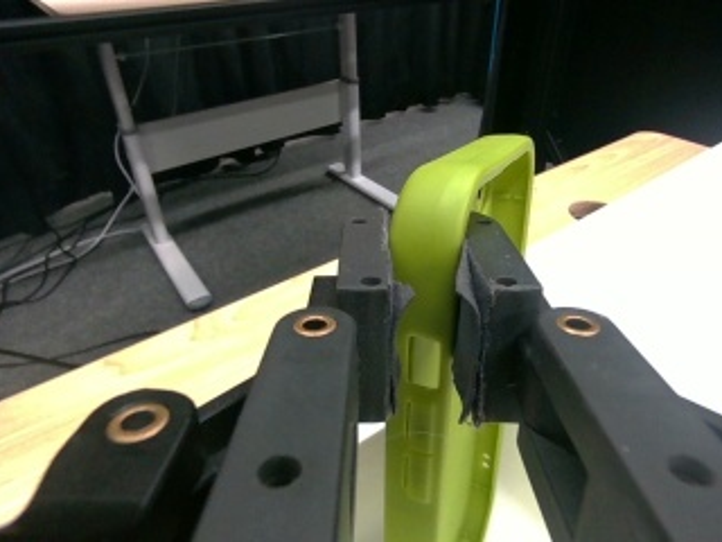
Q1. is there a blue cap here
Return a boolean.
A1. false

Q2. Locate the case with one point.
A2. column 429, row 299

